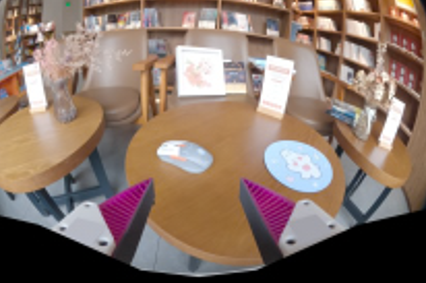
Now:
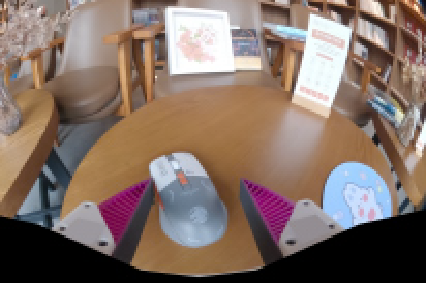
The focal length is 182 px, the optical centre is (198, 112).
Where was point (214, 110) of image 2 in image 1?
[208, 113]
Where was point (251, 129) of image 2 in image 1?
[228, 122]
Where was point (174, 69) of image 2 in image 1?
[181, 91]
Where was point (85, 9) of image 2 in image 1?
[109, 37]
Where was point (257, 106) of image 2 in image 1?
[234, 112]
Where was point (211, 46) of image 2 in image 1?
[209, 75]
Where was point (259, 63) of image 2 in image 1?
[245, 88]
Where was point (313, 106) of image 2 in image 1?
[272, 113]
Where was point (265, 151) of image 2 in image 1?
[234, 131]
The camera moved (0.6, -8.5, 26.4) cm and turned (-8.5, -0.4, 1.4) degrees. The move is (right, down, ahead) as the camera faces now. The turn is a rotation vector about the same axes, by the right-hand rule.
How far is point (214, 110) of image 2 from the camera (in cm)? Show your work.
Same point in image 1: (208, 113)
Lens distortion: small
With the camera's turn undone = (208, 113) rotated by (8.5, 0.4, -1.4) degrees = (209, 86)
Parallax in y = 86 - 110 = -24 px
Pixels from centre = 86 - 112 = -26 px
Depth = (focal length · move down - pixels from centre · move ahead) / parallax = (182 · (-8.5) - (-26) · 26.4) / (-24) = (-1547 - (-686.4)) / (-24) = -860.6 / (-24) = 35.9 cm
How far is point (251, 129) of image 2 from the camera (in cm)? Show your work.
Same point in image 1: (228, 122)
Lens distortion: small
With the camera's turn undone = (228, 122) rotated by (8.5, 0.4, -1.4) degrees = (229, 94)
Parallax in y = 94 - 129 = -35 px
Pixels from centre = 94 - 112 = -18 px
Depth = (focal length · move down - pixels from centre · move ahead) / parallax = (182 · (-8.5) - (-18) · 26.4) / (-35) = (-1547 - (-475.2)) / (-35) = -1071.8 / (-35) = 30.6 cm
